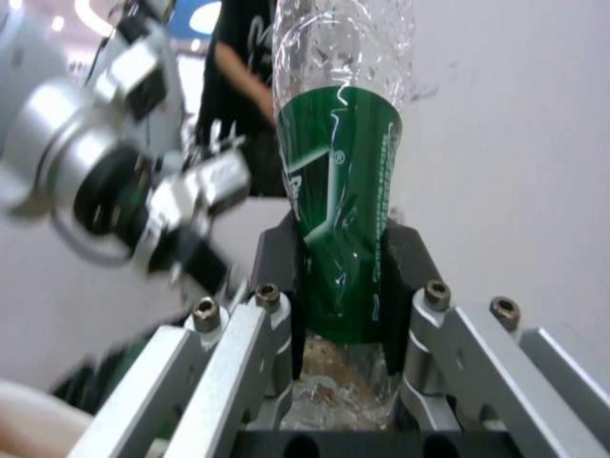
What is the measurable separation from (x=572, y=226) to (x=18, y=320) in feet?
3.82

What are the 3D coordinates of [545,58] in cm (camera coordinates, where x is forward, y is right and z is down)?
(53.1, 41.3, -22.3)

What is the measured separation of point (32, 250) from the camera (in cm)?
73.1

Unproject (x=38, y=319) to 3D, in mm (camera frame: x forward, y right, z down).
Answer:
(756, -659, 164)

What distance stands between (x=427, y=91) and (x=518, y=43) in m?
0.27

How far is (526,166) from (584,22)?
0.579ft

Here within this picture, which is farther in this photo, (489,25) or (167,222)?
(489,25)

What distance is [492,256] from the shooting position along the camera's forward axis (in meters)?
0.64

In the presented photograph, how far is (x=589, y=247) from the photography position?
46.9 cm

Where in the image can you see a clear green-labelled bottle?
(340, 210)

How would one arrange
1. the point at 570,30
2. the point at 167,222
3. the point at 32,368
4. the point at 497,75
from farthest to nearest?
1. the point at 32,368
2. the point at 497,75
3. the point at 570,30
4. the point at 167,222

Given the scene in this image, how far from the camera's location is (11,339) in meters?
0.75

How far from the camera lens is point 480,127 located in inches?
26.21

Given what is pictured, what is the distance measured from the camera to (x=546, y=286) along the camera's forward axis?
0.53m

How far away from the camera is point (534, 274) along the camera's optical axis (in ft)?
1.81

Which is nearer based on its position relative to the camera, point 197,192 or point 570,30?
point 197,192

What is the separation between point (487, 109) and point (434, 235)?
261mm

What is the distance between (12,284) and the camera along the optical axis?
73.3 cm
